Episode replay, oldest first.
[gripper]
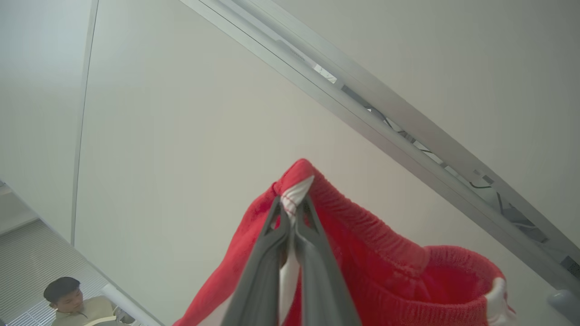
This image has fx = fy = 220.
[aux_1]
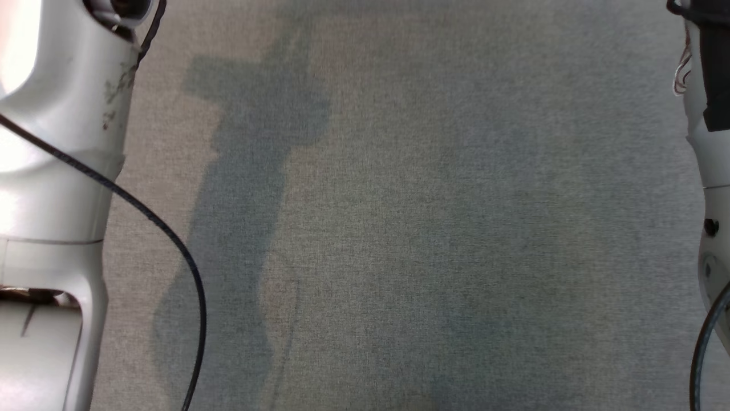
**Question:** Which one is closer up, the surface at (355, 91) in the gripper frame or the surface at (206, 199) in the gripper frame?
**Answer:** The surface at (355, 91) in the gripper frame.

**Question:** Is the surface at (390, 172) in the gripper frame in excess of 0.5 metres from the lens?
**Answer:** No.

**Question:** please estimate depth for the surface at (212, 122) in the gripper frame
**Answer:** 0.443 metres.

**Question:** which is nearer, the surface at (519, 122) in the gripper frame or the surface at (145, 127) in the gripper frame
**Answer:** The surface at (519, 122) in the gripper frame.

